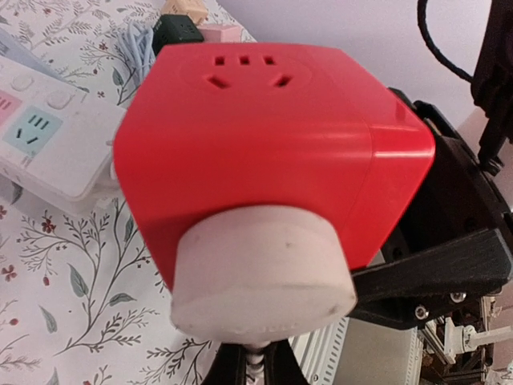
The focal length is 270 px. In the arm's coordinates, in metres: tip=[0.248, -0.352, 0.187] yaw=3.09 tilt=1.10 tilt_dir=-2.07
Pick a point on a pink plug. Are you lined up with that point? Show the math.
Pink plug: pixel (214, 32)
Spot straight below the gripper: (125, 318)
Offset right in the image ≈ 0.015 m
Offset up in the image ≈ 0.380 m
Image right, in the arm's axes = (cos(yaw), sin(yaw)) = (cos(3.09), sin(3.09)) = (-0.999, 0.052)
Image up, in the arm's axes = (-sin(yaw), cos(yaw)) = (-0.052, -0.999)
Move = offset right × image right + offset up × image up = 0.015 × (-0.999, 0.052) + 0.380 × (-0.052, -0.999) = (-0.035, -0.379) m
New position = tip + move = (0.248, -0.352) + (-0.035, -0.379) = (0.213, -0.731) m
Length of the move = √((-0.035)² + (-0.379)²) = 0.381 m
Lined up (within 0.02 m)? 0.381 ≥ 0.02, so no
